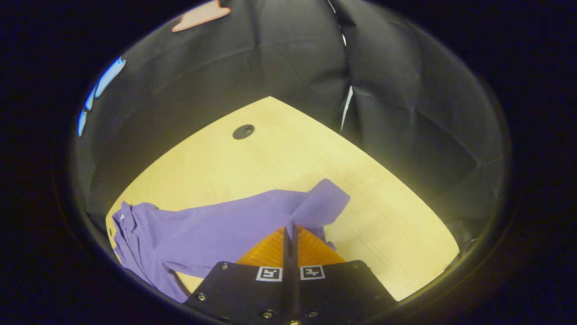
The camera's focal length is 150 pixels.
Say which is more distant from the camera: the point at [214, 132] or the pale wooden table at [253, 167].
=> The point at [214, 132] is more distant.
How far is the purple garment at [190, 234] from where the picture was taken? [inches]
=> Roughly 6.5 in from the viewpoint.
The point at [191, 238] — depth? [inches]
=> Its depth is about 6.3 in.
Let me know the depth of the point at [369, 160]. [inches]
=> It's roughly 7.9 in from the lens.
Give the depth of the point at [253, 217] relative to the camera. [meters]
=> The depth is 0.174 m.
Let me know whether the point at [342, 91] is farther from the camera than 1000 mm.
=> no
